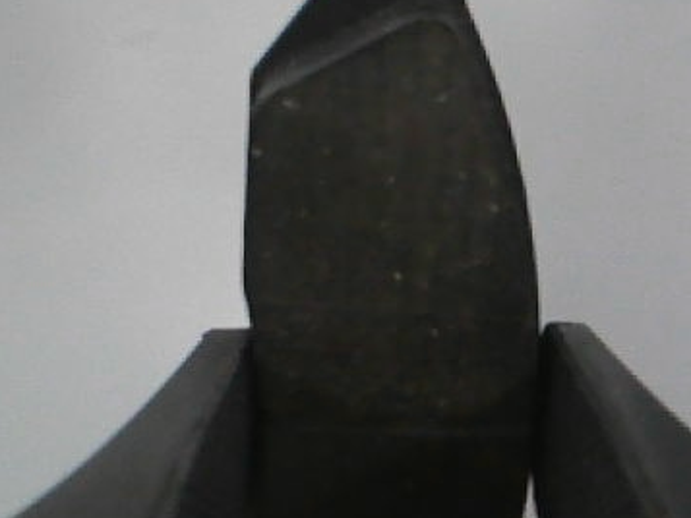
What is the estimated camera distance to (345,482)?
6.77 inches

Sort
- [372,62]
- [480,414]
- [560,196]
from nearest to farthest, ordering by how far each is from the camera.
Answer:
[372,62] < [480,414] < [560,196]

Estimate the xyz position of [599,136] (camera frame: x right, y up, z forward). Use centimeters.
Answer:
(50.3, 24.2, 185.9)

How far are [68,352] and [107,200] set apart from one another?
1.249 ft

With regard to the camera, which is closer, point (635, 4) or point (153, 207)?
point (153, 207)

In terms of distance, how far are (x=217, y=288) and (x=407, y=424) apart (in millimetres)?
1481

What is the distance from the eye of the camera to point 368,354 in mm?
162

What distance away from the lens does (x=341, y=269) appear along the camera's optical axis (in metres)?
0.16

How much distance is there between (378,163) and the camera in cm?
15.2

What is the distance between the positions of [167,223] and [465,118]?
1.65m

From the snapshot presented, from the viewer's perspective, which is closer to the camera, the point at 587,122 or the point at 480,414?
the point at 480,414

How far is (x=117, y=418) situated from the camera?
1.45 metres

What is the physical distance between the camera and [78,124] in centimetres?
203.9

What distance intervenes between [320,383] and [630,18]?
87.13 inches

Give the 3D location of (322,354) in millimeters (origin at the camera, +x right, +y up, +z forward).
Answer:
(-4, -16, 163)

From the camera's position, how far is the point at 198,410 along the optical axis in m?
0.10

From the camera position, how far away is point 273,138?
153 millimetres

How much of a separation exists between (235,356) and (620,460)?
0.04m

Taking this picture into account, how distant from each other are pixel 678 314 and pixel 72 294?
3.264 feet

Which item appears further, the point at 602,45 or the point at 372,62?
the point at 602,45

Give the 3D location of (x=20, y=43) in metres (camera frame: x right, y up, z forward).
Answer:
(-0.788, 0.526, 2.330)

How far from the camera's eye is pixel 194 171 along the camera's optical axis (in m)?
1.88

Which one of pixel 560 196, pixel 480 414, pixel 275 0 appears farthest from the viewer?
pixel 275 0
